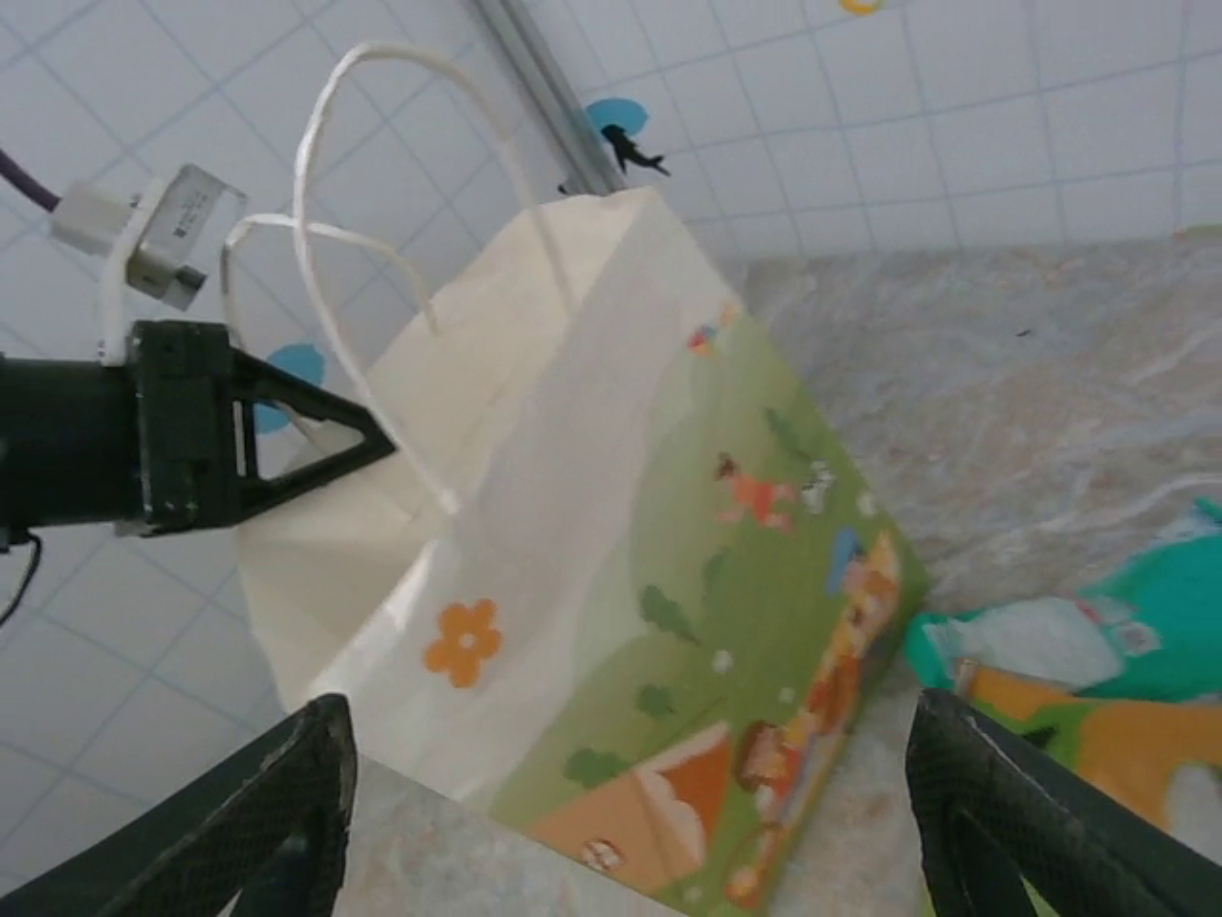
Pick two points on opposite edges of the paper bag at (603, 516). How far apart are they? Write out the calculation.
Real size ~ 20.2 cm
Endpoints: (458, 801), (724, 283)
Apparent size = sqrt((724 - 458)**2 + (801 - 283)**2) = 582 px
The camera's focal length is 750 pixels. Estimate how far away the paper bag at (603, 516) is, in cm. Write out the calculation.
Depth = focal length * real size / apparent size = 750 * 20.2 / 582 = 26.0 cm
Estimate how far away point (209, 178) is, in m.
0.272
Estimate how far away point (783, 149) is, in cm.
63.9
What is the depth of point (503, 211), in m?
0.716
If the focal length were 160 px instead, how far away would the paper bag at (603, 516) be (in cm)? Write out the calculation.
Depth = focal length * real size / apparent size = 160 * 20.2 / 582 = 5.6 cm
